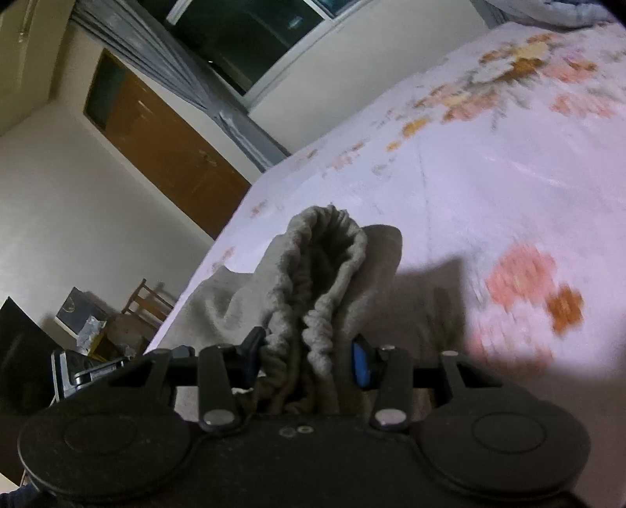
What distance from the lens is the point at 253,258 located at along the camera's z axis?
2.278 feet

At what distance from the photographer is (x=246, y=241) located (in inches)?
33.84

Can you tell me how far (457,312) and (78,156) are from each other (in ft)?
9.768

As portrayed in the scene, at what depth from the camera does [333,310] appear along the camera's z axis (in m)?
0.139

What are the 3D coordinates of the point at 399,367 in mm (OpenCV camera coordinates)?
(28, 30, 83)

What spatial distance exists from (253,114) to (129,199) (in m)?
1.421

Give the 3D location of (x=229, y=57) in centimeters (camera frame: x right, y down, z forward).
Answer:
(-51.9, -139.8, 148.3)

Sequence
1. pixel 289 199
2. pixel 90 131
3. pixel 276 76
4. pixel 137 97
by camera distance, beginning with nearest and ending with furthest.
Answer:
1. pixel 289 199
2. pixel 276 76
3. pixel 137 97
4. pixel 90 131

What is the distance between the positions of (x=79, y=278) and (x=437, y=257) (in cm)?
244.1

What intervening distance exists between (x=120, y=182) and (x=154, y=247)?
0.722 meters

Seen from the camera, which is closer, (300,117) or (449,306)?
(449,306)

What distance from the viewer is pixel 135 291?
6.522ft

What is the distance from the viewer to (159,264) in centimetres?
232.3

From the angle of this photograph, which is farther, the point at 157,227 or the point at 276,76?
the point at 157,227

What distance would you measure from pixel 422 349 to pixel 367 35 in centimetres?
165.5

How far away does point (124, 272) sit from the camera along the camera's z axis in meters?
2.067

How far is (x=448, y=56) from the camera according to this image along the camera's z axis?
749 millimetres

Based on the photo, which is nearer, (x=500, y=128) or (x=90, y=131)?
(x=500, y=128)

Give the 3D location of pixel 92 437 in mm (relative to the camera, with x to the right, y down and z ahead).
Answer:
(-45, 35, 40)

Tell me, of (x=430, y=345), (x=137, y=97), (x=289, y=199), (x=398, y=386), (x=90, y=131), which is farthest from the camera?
(x=90, y=131)

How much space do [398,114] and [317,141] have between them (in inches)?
24.47

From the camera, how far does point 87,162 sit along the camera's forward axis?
1.947m

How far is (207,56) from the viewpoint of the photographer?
58.66 inches
